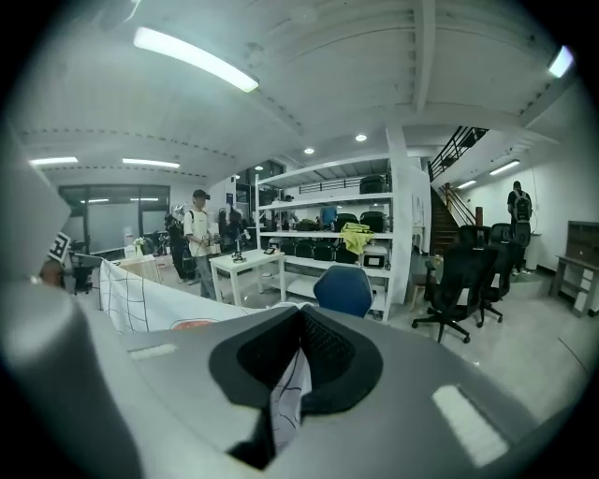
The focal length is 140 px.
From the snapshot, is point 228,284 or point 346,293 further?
point 228,284

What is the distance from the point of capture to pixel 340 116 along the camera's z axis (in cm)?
177.3

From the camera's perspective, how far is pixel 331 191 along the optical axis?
24.011ft

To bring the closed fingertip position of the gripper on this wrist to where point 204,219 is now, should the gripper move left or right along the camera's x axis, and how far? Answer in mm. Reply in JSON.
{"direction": "left", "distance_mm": 1356}

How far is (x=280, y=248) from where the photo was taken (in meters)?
2.229

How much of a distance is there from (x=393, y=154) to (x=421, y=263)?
2.606 meters

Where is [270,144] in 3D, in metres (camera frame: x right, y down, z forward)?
(-0.631, -1.891, 2.537)

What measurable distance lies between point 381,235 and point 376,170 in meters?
0.909

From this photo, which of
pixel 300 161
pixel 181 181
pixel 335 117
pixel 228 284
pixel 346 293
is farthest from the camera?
pixel 300 161

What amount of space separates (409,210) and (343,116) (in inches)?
67.53

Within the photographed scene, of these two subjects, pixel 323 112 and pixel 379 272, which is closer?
pixel 379 272

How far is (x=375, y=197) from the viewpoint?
1316mm

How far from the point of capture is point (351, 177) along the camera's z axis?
6.457ft

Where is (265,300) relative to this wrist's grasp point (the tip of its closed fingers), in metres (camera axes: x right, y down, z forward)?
(-0.544, 0.896, 1.880)

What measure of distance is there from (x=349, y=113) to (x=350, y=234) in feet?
6.184

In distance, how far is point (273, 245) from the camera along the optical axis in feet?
7.753

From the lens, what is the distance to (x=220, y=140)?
221.0 cm

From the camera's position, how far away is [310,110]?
1676 mm

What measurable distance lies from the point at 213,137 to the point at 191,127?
47.1 centimetres

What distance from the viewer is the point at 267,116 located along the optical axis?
1749mm

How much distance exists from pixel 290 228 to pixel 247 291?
4.349 ft

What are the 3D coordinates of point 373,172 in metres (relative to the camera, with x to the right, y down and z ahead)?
(0.978, -0.887, 1.711)

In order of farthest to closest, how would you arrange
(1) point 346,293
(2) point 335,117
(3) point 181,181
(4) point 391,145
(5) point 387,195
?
(3) point 181,181 → (2) point 335,117 → (4) point 391,145 → (5) point 387,195 → (1) point 346,293

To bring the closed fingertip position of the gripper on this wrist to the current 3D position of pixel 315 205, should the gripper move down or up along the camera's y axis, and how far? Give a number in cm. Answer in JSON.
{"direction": "up", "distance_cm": 50.8}

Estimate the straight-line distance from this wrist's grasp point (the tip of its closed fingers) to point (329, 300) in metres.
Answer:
1.004

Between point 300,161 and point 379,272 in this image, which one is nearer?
point 379,272

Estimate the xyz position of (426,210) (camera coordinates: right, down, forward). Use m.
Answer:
(3.015, -0.648, 2.759)
